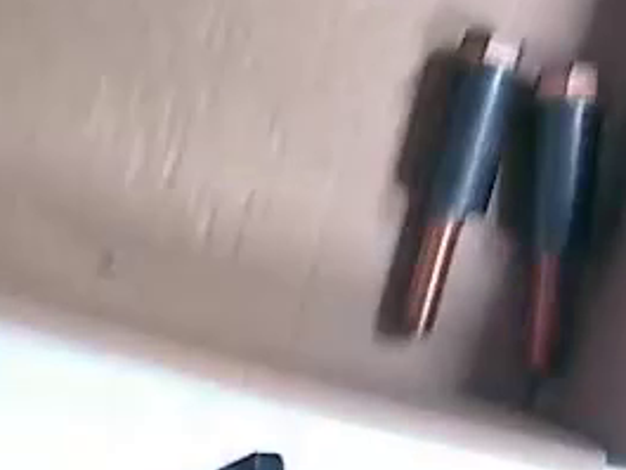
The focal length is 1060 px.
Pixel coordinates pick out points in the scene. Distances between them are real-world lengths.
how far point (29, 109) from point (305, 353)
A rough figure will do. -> 0.09 m or so.
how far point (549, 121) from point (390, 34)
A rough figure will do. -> 0.05 m or so.
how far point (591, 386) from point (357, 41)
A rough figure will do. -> 0.10 m or so.
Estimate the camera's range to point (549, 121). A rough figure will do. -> 0.25 m.
